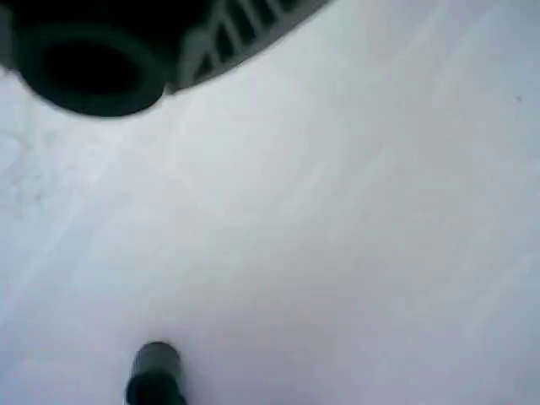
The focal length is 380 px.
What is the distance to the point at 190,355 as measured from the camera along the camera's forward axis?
0.934 ft

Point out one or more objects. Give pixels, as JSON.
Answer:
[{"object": "black sleeve", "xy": [89, 71]}]
